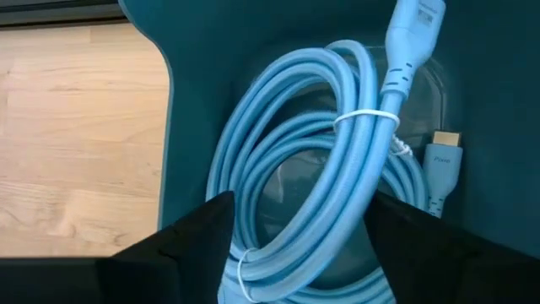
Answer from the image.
Seen from the camera, pixel [60, 53] lies at a depth of 0.27 meters.
Seen from the camera, pixel [214, 119] lies at a depth of 0.18 meters.
Seen from the camera, pixel [274, 191] lies at a depth of 0.19 meters.
Seen from the camera, pixel [83, 219] lies at a depth of 0.25 meters.
Seen from the camera, pixel [72, 95] lies at a depth of 0.26 meters.
Seen from the camera, pixel [4, 187] lies at a depth of 0.28 meters.
The estimated depth of pixel [270, 133] from the camera is 0.17 meters.
The distance of pixel [83, 219] from pixel [270, 133] is about 0.20 meters.
